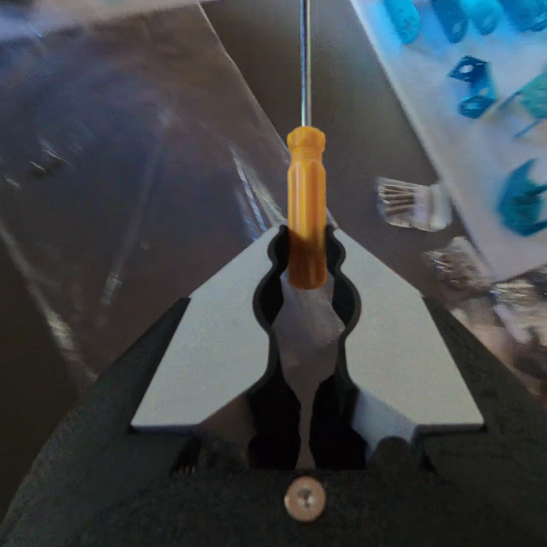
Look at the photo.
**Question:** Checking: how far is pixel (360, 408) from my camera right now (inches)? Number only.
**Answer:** 2.7

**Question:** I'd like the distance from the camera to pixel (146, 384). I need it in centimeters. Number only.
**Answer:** 7.5

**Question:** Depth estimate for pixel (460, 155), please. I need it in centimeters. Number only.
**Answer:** 26.3

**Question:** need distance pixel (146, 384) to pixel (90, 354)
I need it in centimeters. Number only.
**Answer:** 13.0

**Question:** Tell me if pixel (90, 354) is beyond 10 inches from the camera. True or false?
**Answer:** False.

